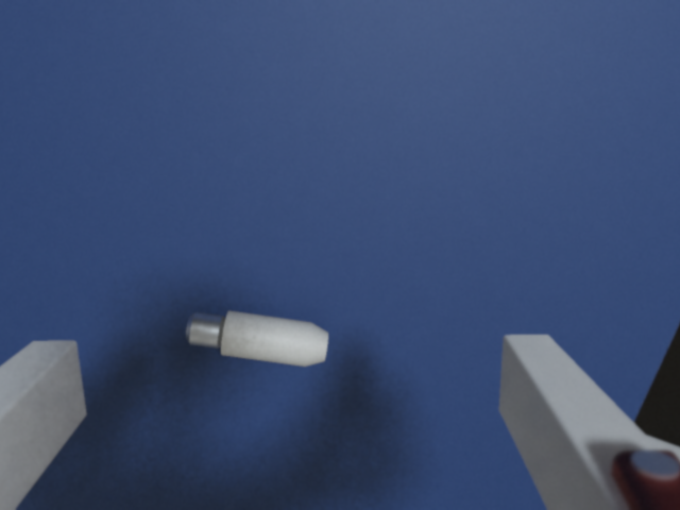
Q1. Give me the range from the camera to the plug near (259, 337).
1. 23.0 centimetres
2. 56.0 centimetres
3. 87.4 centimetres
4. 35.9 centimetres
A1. 1.

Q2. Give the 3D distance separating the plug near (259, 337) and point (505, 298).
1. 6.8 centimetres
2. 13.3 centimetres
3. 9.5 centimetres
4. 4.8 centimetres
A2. 3.

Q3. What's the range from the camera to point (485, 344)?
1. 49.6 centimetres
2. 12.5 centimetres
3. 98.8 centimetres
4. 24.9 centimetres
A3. 4.

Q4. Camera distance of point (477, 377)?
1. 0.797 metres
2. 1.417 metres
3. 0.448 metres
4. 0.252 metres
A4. 4.

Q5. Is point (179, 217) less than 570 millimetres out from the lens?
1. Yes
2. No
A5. 1.

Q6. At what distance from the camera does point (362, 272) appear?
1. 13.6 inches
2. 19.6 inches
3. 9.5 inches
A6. 3.

